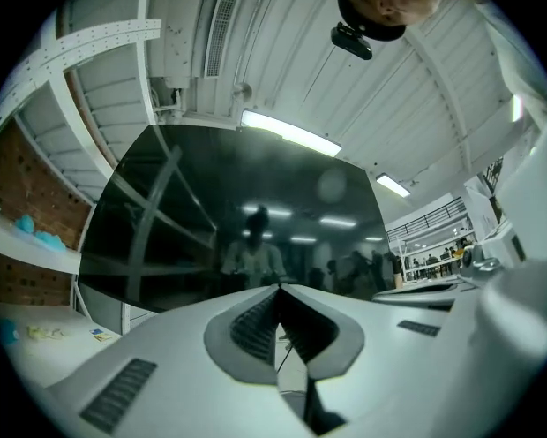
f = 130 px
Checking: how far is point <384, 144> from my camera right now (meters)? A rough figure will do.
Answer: Approximately 1.4 m.
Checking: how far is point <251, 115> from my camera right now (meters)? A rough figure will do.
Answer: Approximately 1.0 m.
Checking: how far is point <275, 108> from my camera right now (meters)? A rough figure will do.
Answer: Approximately 1.2 m.
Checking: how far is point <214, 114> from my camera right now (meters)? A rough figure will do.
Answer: Approximately 1.3 m.
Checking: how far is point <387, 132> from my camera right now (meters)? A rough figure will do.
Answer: Approximately 1.2 m.
